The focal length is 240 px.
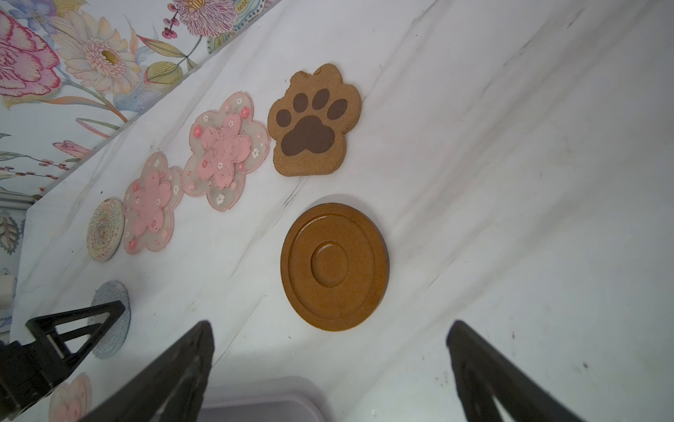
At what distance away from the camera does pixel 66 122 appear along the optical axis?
0.442 metres

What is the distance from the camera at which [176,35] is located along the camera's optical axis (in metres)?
0.362

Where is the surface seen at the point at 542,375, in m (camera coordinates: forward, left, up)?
(0.170, -0.136, -0.102)

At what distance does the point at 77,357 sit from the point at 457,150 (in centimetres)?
42.7

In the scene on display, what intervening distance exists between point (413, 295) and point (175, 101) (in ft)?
1.470

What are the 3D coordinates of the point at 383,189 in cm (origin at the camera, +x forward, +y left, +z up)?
(22.7, -4.3, 2.0)

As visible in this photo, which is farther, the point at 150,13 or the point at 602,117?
the point at 150,13

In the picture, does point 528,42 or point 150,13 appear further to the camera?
point 150,13

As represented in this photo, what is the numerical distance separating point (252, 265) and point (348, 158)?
0.516 feet

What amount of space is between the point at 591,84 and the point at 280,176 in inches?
10.87

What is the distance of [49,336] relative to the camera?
239mm

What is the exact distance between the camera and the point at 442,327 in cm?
19.5

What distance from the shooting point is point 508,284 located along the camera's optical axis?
0.183 meters

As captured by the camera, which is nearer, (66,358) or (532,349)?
(532,349)

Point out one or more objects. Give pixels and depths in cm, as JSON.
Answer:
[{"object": "brown wooden disc coaster", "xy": [333, 266], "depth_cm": 23.0}, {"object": "brown paw-shaped coaster", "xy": [313, 125], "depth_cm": 26.0}]

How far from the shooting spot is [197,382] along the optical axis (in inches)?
3.37

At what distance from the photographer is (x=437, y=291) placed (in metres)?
0.200

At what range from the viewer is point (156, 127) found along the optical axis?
394mm
